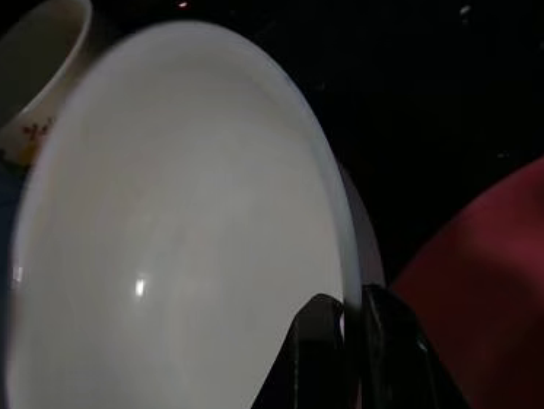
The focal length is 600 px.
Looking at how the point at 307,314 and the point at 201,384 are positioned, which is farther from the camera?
the point at 201,384

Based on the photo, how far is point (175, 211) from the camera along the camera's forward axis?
18.5 cm

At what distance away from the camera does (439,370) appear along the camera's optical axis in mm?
79

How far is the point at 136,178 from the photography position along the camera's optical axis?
18.7cm

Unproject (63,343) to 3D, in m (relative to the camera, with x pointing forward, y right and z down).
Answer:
(0.188, -0.066, 0.044)

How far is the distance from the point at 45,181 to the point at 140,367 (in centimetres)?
6.5

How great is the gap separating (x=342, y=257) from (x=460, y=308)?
0.254ft

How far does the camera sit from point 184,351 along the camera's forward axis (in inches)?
7.20

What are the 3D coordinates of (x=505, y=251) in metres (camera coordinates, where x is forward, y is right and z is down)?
(0.162, 0.065, 0.013)

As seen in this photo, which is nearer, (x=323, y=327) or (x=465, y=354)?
(x=323, y=327)

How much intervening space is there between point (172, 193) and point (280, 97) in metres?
0.080

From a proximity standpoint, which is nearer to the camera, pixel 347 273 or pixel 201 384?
pixel 347 273

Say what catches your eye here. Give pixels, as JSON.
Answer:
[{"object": "small cup", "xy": [21, 67]}]

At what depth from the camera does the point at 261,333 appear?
0.533ft

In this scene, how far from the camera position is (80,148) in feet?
0.604

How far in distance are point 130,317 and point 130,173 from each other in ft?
0.153

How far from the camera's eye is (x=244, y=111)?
153mm

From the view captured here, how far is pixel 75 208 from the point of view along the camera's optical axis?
0.193m
